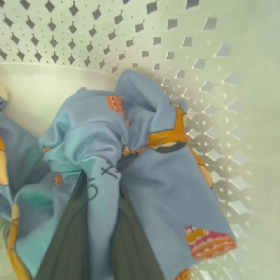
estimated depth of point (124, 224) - 7 cm
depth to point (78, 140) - 8 cm
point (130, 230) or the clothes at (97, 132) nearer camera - point (130, 230)
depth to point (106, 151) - 8 cm
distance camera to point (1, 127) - 12 cm
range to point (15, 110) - 14 cm
